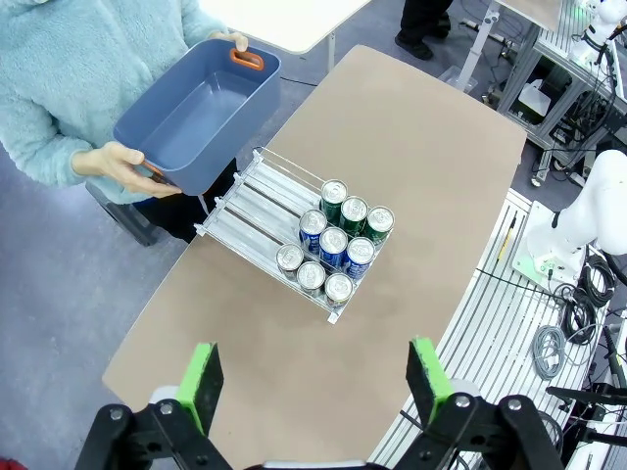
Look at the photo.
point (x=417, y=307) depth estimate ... 29.1 in
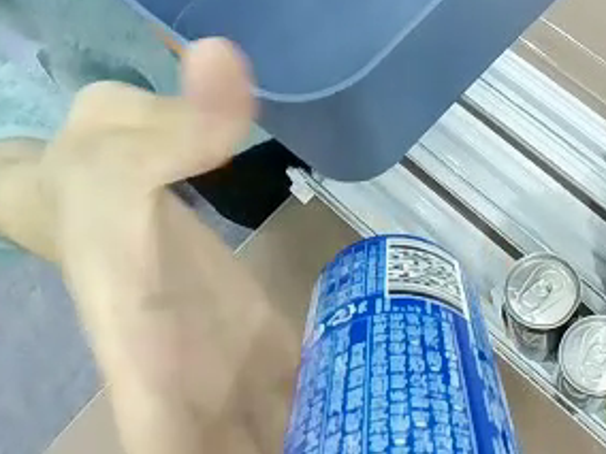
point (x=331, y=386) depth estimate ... 5.6 in
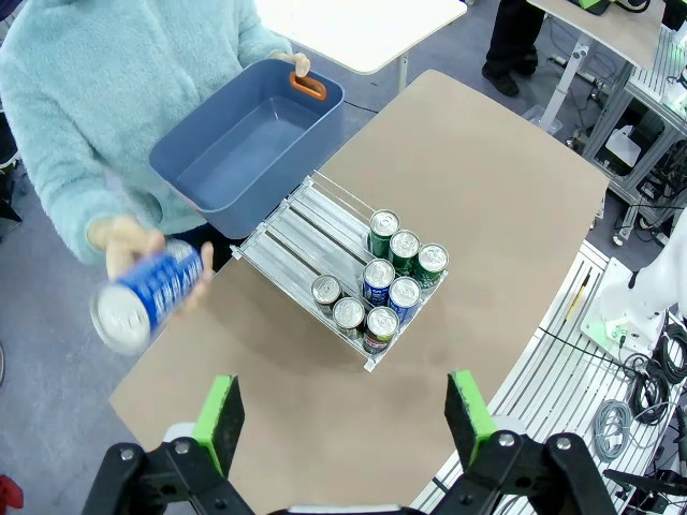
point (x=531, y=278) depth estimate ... 29.7 in
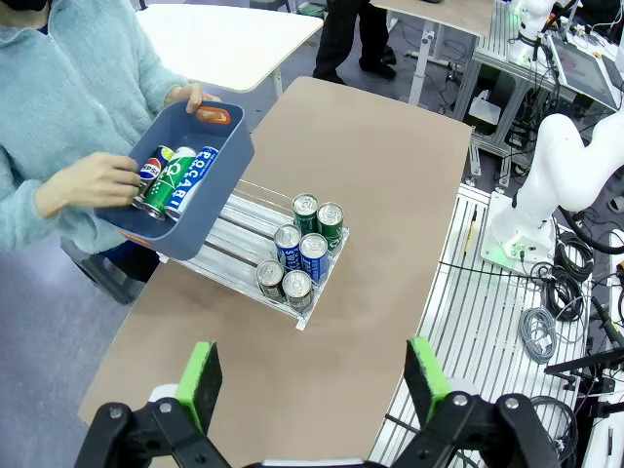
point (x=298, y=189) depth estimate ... 34.2 in
